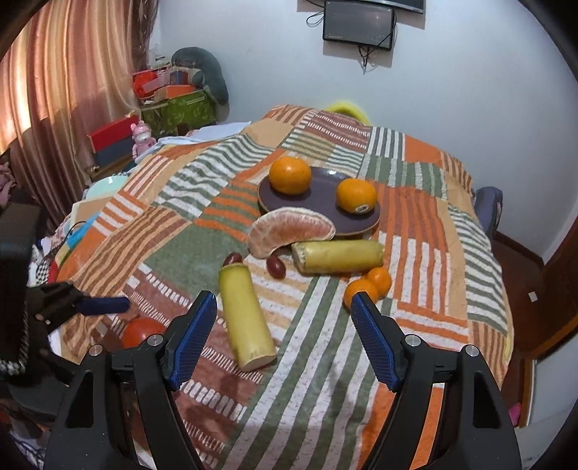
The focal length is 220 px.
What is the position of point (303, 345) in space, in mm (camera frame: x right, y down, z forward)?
(20, 100, 194)

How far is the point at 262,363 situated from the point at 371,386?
0.108m

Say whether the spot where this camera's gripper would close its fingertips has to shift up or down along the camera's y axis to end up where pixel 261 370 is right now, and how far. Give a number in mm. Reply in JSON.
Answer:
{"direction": "down", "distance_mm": 78}

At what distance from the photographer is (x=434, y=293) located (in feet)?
0.781

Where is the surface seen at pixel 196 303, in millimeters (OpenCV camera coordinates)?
(-40, 30, 97)

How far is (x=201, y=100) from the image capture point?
4.356 feet

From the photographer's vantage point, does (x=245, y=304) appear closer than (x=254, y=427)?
No

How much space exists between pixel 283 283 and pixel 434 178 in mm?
432

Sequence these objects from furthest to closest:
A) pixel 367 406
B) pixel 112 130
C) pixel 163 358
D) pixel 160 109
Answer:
1. pixel 160 109
2. pixel 112 130
3. pixel 367 406
4. pixel 163 358

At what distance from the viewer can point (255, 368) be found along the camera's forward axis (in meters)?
0.167

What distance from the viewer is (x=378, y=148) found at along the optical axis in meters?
0.535

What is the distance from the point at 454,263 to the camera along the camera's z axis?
0.264 metres

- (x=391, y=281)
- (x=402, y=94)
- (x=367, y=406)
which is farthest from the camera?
(x=402, y=94)

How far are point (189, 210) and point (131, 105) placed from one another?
160.5 cm

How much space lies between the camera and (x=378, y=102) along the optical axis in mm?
1055

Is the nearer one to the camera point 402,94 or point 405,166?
point 405,166

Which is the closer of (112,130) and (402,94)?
(112,130)

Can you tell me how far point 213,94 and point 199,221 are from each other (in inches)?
58.58

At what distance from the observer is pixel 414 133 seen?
106.9cm

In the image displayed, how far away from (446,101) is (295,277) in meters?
1.372

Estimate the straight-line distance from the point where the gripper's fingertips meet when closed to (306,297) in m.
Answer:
0.109

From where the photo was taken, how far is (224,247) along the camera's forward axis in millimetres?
275

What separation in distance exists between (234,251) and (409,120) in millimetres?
1331

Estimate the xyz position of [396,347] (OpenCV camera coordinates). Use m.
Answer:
(0.042, 0.040, 0.068)

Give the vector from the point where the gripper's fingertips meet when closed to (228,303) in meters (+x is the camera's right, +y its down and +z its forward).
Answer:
(-0.051, 0.023, 0.070)

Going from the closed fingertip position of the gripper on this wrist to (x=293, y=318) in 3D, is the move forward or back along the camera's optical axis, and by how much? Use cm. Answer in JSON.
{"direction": "forward", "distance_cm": 8.3}

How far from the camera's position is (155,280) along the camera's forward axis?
0.228 metres
